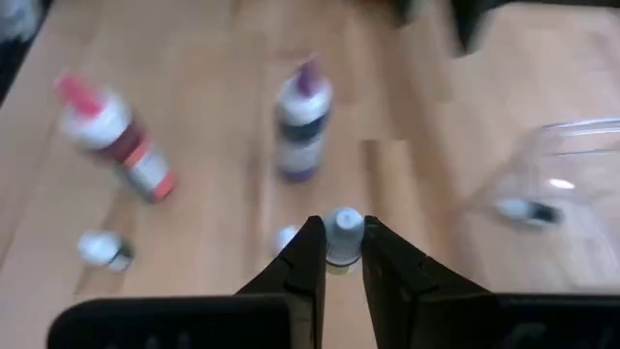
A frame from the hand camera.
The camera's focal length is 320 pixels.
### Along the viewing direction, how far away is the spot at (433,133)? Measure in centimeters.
That's 30.7 centimetres.

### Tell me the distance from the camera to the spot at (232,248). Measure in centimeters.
It's 23.8 centimetres away.

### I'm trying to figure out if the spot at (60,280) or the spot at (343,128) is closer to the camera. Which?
It looks like the spot at (60,280) is nearer.

